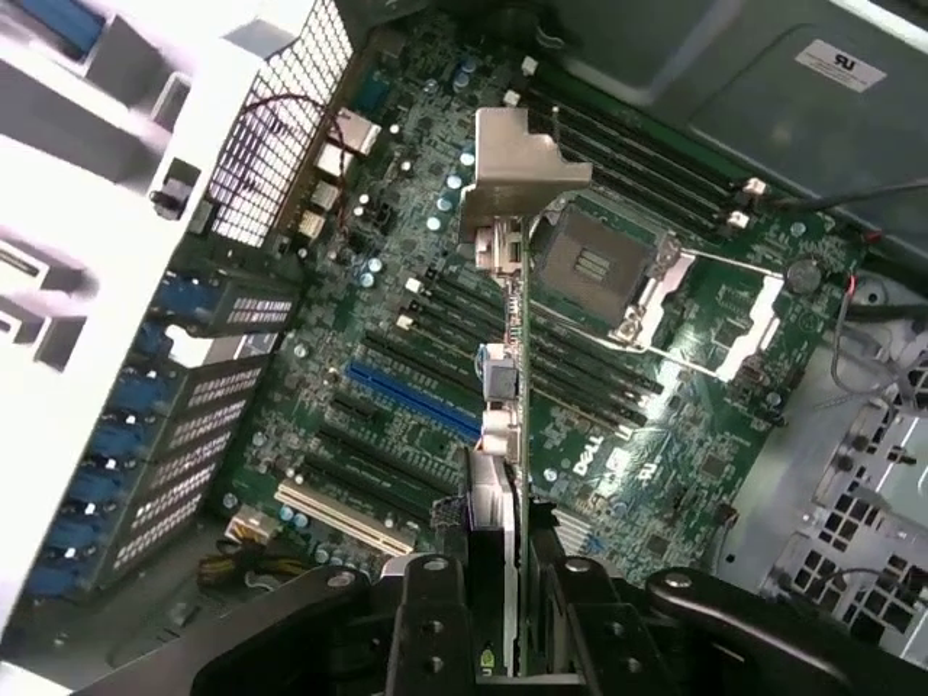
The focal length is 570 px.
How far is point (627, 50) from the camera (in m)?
0.279
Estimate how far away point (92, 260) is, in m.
0.339
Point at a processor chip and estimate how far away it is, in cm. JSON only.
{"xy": [590, 264], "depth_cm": 32.5}
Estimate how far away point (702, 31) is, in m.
0.237
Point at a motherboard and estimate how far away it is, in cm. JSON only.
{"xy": [648, 434], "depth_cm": 33.2}
